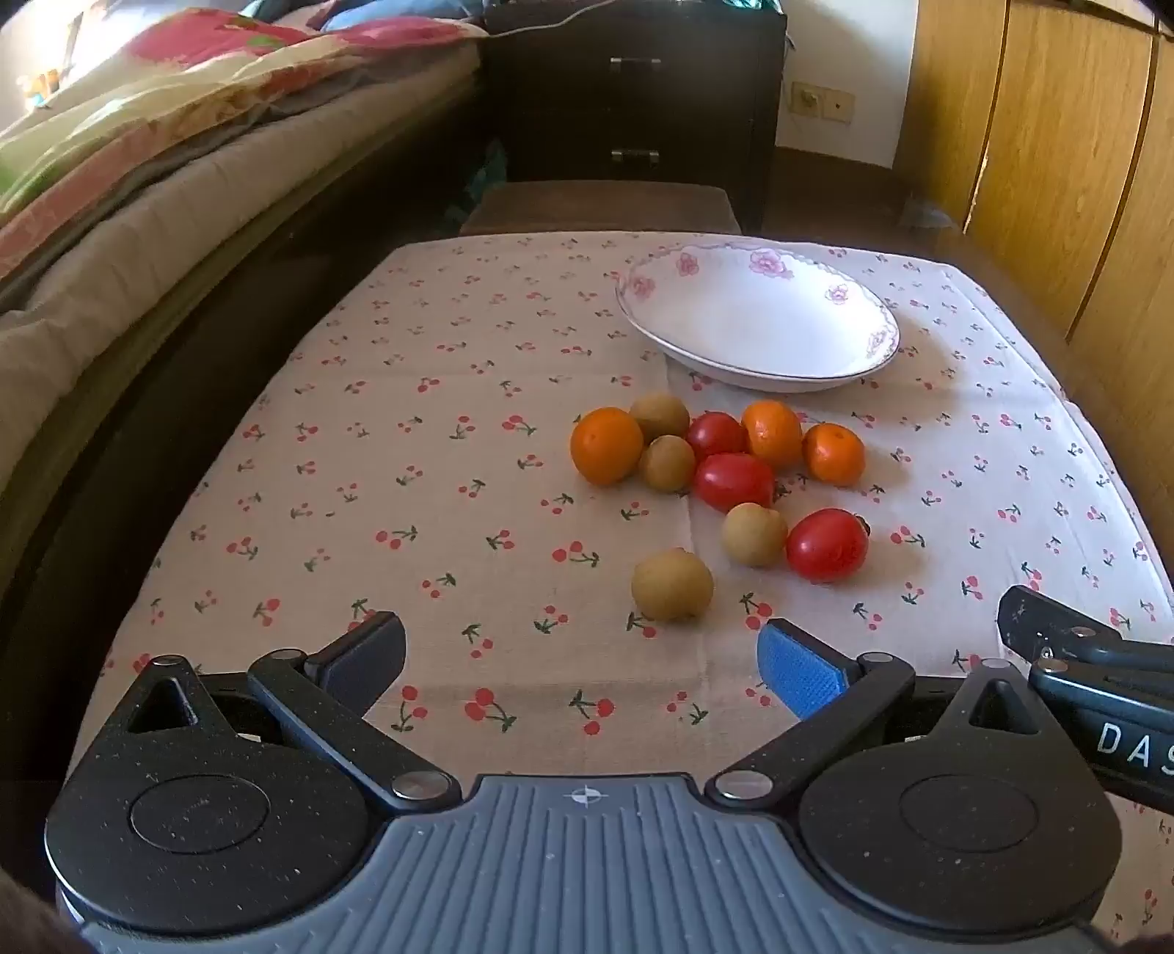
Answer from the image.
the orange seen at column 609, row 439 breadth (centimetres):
3.4
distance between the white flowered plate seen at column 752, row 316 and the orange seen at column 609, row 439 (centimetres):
18.5
